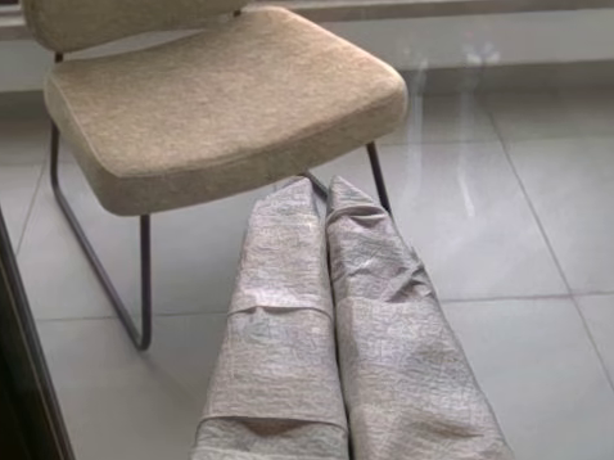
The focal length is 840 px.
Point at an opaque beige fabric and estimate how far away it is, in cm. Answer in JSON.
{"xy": [199, 116], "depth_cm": 155.2}
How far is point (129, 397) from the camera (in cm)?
157.5
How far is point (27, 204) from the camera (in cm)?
200.0
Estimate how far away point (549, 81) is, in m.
2.249
